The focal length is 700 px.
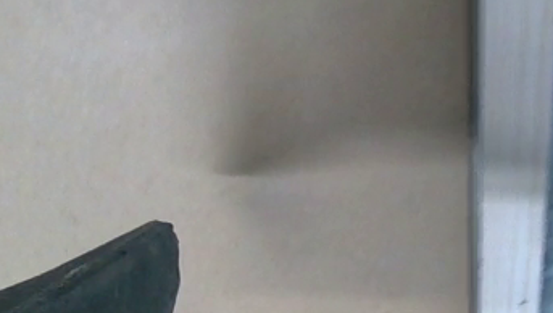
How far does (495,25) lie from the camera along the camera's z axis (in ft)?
0.418

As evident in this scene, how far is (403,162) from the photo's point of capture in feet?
0.529

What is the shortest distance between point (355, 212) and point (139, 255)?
0.188 ft

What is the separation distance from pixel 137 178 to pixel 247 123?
0.033 metres

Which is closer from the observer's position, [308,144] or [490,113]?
[490,113]

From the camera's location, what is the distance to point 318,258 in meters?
0.182

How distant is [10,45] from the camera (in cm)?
16.7

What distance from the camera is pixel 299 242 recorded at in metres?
0.180

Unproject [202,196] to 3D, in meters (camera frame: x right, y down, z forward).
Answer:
(-0.017, 0.010, 0.177)

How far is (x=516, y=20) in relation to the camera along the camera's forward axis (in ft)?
0.414

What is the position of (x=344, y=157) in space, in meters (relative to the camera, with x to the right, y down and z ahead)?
(0.016, 0.000, 0.163)

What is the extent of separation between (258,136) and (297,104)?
13 millimetres

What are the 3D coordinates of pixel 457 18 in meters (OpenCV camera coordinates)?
(0.038, -0.029, 0.143)

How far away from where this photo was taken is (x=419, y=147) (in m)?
0.158

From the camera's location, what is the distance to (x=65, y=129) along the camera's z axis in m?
0.176

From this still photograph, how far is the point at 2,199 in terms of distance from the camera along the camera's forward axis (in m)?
0.190

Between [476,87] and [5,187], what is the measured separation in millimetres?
119

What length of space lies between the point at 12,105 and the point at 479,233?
11.2 cm

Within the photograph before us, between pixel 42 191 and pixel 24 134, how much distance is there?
1.6 cm
